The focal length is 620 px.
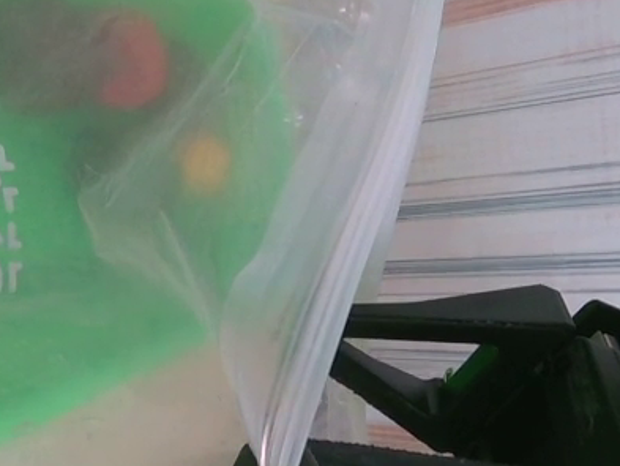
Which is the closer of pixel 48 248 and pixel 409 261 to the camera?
pixel 48 248

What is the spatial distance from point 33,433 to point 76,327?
5.7 cm

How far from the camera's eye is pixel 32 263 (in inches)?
10.96

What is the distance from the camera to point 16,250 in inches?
10.79

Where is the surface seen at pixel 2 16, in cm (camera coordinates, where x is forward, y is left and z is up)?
(26.7, 13.8, 9.7)

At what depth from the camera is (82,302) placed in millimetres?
291

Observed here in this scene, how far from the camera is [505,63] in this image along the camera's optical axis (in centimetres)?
71.5

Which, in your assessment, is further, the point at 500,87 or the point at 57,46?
the point at 500,87

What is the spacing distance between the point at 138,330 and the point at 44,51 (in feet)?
0.462

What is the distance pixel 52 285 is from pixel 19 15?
0.125 m

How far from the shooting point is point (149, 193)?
298 mm

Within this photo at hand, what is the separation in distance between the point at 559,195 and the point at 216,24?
20.54 inches

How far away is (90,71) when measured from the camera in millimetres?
293

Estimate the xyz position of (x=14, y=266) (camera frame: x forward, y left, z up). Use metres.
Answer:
(0.275, 0.137, -0.015)

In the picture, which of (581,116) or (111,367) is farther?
(581,116)

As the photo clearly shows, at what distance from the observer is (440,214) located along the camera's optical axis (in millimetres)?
765

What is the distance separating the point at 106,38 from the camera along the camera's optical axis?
293mm
